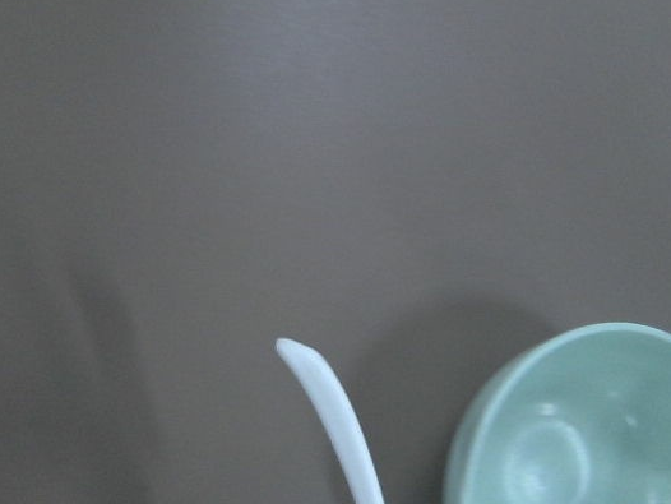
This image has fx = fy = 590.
Query: What's the range from the camera to the spoon @ [342, 438]?
Result: around 157 mm
Query: please estimate depth for the empty bowl @ [597, 452]
Result: around 266 mm
Query: What is the true 3D distance from the spoon @ [342, 438] to the spot at pixel [364, 357]?
Result: around 104 mm
Query: How far apart, point to point, are the spot at pixel [589, 345] and the empty bowl @ [597, 452]?
Result: around 62 mm
